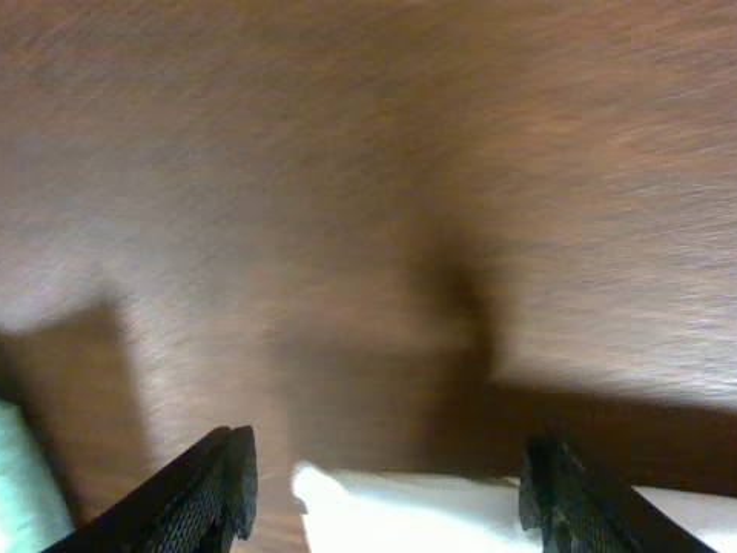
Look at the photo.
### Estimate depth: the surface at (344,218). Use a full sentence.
The range from the camera to the surface at (344,218) is 109 millimeters.

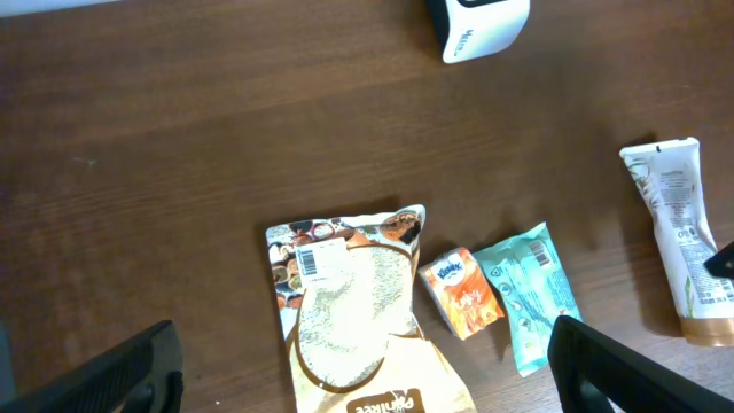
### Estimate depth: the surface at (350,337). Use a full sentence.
The range from the camera to the surface at (350,337) is 345 millimeters.

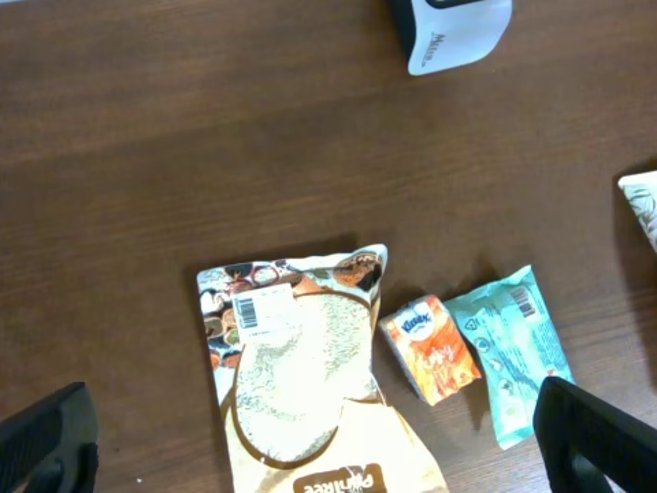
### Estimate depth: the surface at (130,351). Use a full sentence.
The range from the camera to the surface at (130,351) is 349 millimeters.

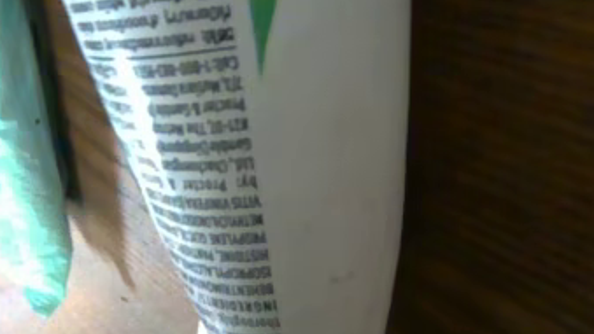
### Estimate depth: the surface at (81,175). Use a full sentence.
The range from the camera to the surface at (81,175) is 194 millimeters.

